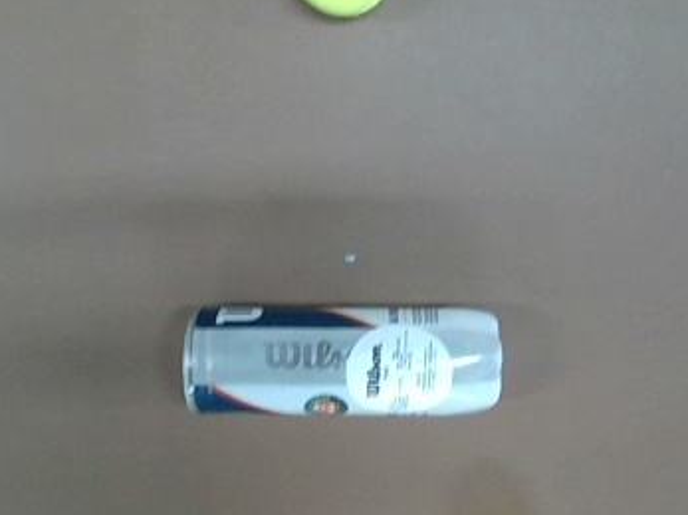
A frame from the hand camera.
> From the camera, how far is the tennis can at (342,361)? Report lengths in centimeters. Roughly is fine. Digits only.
50
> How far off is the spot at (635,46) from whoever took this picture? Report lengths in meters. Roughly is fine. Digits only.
0.53
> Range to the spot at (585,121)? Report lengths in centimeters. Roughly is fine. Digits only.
54
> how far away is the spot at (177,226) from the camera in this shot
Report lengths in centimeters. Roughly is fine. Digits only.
56
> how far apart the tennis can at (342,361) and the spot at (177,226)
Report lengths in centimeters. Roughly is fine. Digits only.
16
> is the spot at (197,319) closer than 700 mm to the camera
yes
